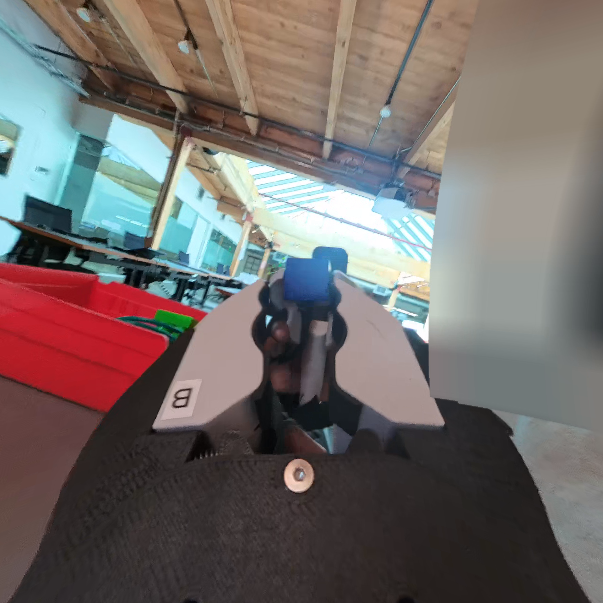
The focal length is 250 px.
What's the spatial distance between the surface at (286,26) and the surface at (55,2), in feet? Reply in plain English. Just about 10.3 feet.
Seen from the camera, which is farther off, the surface at (334,105) or the surface at (70,179)? Reply in plain English. Farther: the surface at (70,179)
Looking at this photo, what's the depth of the surface at (12,145), in feet? Reply in plain English. The camera is 12.1 feet from the surface at (12,145).
Looking at this photo, is the surface at (137,35) or the surface at (286,26) farther from where the picture was taken? Reply in plain English. The surface at (137,35) is further away.
